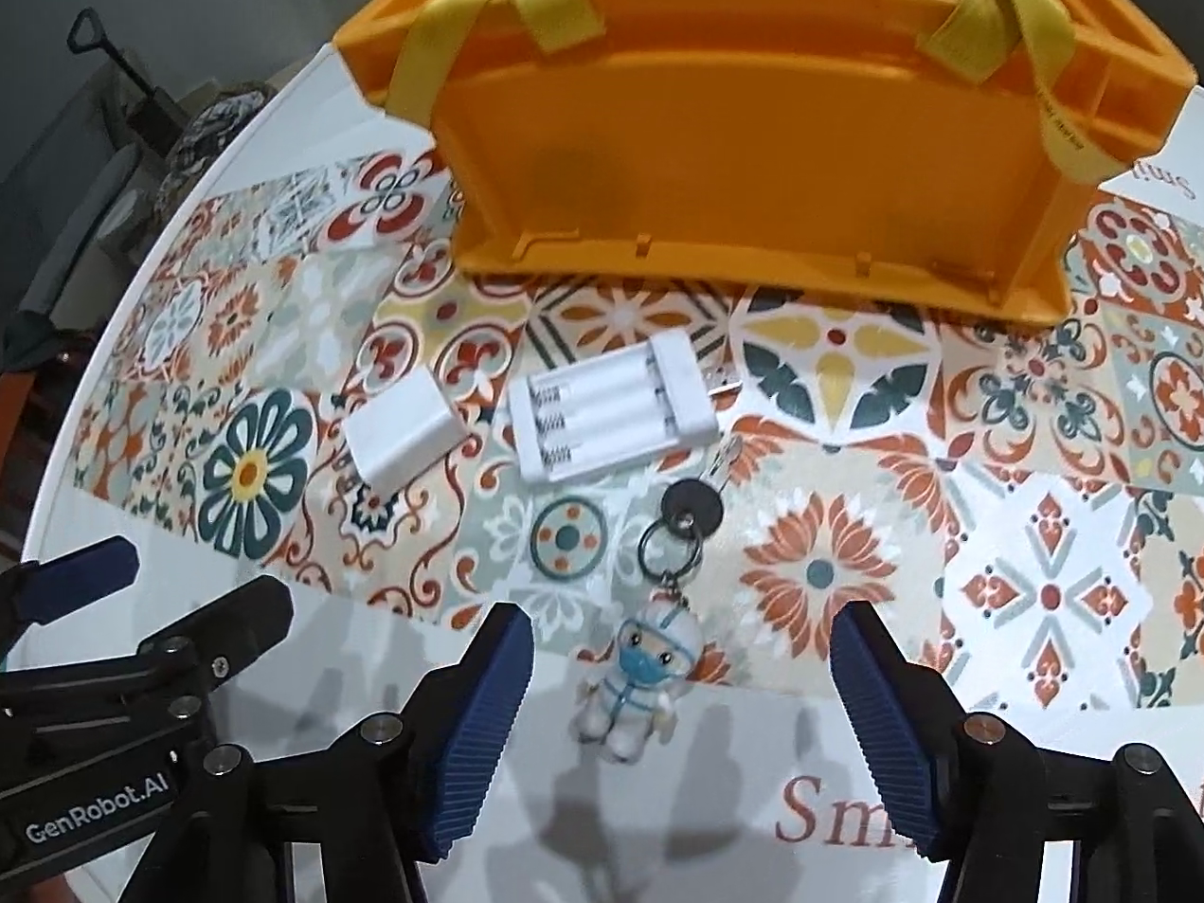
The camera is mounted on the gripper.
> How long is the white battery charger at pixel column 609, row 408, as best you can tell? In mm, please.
About 74 mm.
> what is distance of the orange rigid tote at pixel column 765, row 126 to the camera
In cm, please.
Maybe 17.0 cm.
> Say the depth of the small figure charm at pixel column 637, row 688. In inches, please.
Looks like 6.8 in.
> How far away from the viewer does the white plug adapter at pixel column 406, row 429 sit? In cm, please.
About 21.4 cm.
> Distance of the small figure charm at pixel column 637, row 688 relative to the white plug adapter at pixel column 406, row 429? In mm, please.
~133 mm
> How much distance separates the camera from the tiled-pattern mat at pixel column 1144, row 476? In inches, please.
Close to 7.7 in.
